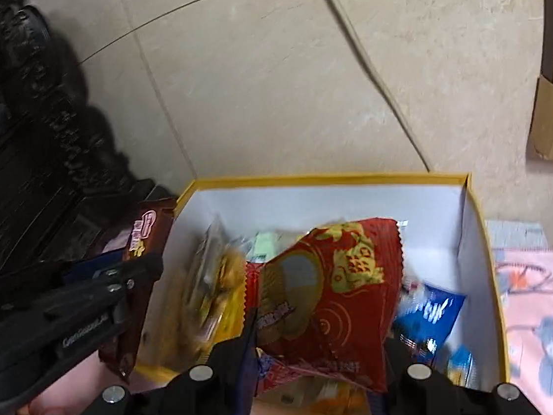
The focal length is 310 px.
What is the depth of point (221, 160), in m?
0.42
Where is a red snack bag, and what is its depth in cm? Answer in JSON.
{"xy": [328, 296], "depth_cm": 8.9}
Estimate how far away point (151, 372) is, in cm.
20.1
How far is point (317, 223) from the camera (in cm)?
36.1
